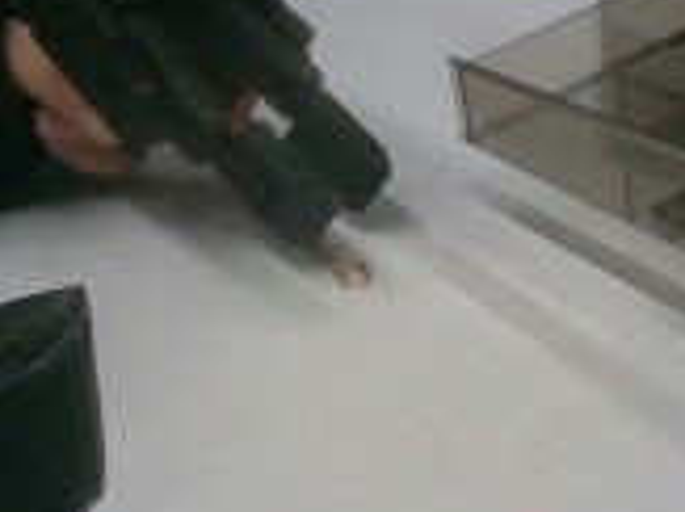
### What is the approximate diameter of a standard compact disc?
A standard compact disc is approximately 12 centimetres in diameter.

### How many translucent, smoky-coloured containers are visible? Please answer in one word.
One

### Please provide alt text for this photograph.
A dark gripper holds a small shiny metal piece above a pale surface, with a translucent container nearby.

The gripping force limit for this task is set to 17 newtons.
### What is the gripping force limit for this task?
The gripping force limit for this task is 17 newtons.

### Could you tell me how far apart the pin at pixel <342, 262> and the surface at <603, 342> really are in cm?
9.3

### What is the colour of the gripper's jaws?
The gripper's jaws are black.

